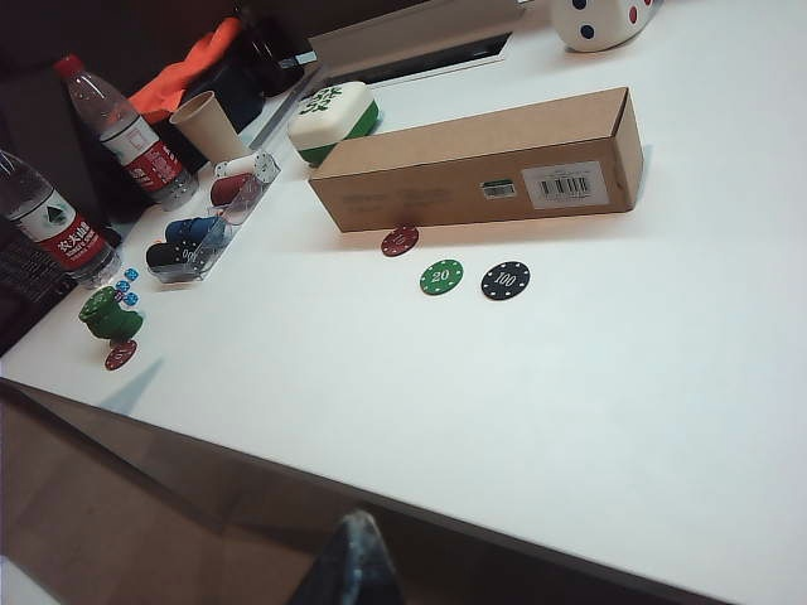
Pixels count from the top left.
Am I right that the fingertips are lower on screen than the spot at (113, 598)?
No.
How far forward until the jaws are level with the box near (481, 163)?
Close to 15.1 in.
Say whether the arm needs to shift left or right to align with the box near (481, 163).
From what I can see, right.
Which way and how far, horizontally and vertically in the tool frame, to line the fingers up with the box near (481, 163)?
The gripper should go 2.2 in right and 2.5 in down.
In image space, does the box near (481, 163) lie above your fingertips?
Yes.
